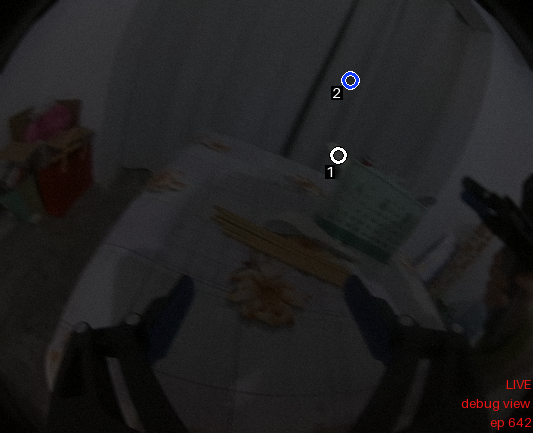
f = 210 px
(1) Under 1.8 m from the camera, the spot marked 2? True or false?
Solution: True
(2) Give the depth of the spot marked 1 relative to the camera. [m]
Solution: 0.337
